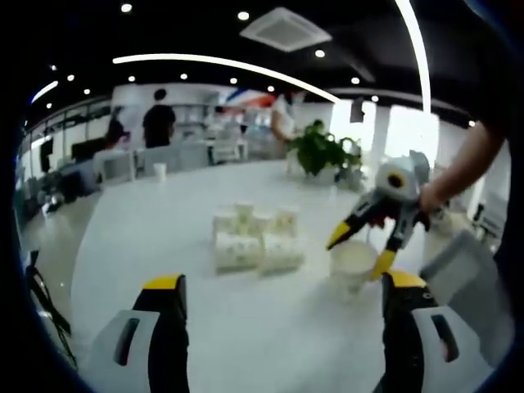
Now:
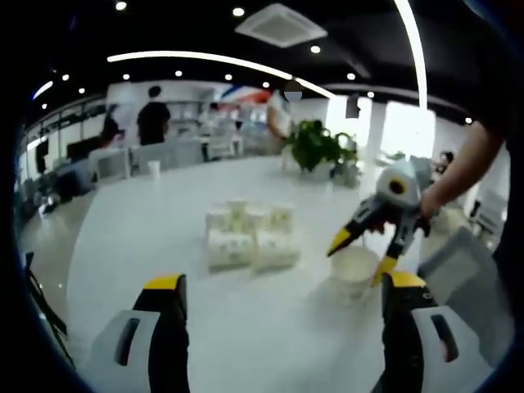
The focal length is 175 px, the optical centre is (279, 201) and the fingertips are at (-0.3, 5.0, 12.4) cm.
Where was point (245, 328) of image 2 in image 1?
[249, 328]
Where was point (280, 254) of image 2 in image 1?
[285, 257]
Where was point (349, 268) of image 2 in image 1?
[349, 263]
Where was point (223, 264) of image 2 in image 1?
[229, 266]
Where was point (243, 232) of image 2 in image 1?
[250, 235]
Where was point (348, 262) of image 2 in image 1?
[348, 256]
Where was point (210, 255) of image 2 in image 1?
[217, 257]
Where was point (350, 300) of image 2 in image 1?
[349, 293]
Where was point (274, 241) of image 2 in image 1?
[280, 245]
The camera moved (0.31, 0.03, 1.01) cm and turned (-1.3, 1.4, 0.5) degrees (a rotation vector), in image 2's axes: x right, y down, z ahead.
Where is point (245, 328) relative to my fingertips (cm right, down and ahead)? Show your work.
Same point in image 1: (249, 328)
Lens distortion: too large to triangulate
Depth ≈ 19.7 cm
Right of the camera ≈ -4.9 cm
Down from the camera ≈ 18.1 cm
Offset = (right, down, depth) - fingertips = (-4.9, 18.1, 19.7) - (-0.3, 5.0, 12.4) = (-4.6, 13.1, 7.3) cm
Between the fingers? no
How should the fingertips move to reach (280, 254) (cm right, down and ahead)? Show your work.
Same point in image 1: (285, 257)
Lens distortion: small
With the camera's turn undone = (285, 257) rotated by (1.3, -1.4, -0.5) degrees = (281, 253)
Shift in x = 281 - 280 = 1 px, too small to triangulate
Depth ≈ 29.7 cm
Right of the camera ≈ 0.1 cm
Down from the camera ≈ 9.3 cm
Offset = (right, down, depth) - fingertips = (0.1, 9.3, 29.7) - (-0.3, 5.0, 12.4) = (0.4, 4.3, 17.3) cm
Between the fingers? no
